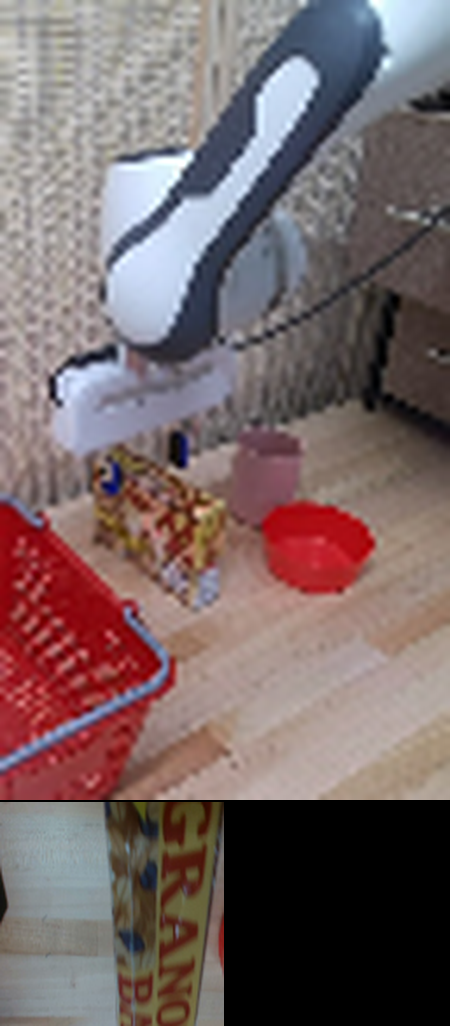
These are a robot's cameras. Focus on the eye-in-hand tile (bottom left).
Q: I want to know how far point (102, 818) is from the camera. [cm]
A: 18.1 centimeters, roughly.
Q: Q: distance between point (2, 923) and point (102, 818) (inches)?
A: Straight line: 5.0 inches.
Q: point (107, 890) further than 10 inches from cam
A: No.
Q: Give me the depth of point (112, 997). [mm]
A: Maybe 259 millimeters.
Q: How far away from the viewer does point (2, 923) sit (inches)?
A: Approximately 8.6 inches.
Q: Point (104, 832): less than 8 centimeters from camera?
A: No.
